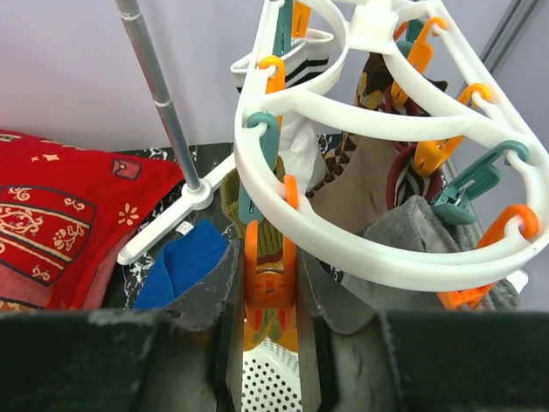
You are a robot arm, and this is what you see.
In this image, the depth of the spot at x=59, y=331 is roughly 3.3 cm.
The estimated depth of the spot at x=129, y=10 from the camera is 34.5 cm.
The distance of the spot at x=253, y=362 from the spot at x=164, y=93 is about 41.7 cm.
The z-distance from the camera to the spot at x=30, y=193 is 51.0 cm.
